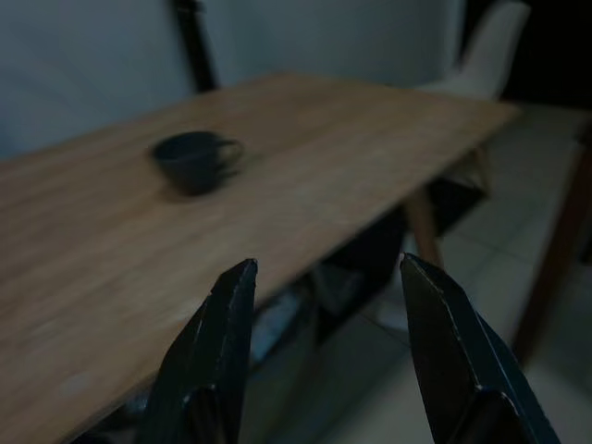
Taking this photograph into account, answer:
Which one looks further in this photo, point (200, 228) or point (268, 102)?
point (268, 102)

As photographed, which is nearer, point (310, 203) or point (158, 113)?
point (310, 203)

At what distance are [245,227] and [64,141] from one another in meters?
0.581

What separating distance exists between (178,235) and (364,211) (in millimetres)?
194

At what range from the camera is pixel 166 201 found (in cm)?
45.9

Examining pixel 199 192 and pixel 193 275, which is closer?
pixel 193 275

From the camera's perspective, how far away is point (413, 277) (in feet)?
0.341

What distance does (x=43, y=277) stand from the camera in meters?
0.363

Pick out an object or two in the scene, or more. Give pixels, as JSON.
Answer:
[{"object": "dark cup", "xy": [191, 162]}]

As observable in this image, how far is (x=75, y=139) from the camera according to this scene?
2.492 feet

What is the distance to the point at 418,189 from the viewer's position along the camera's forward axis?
0.416 meters

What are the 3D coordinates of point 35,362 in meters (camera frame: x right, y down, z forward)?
(-0.196, 0.105, 0.277)

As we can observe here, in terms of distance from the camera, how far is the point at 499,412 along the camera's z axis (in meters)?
0.065

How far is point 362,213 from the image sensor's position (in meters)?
0.380

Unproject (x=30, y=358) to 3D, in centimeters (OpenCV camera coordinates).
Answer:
(-20.2, 10.4, 28.0)

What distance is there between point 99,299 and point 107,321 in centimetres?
3.2

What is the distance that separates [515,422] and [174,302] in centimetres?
28.7

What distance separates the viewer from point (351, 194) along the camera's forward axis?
0.413 metres
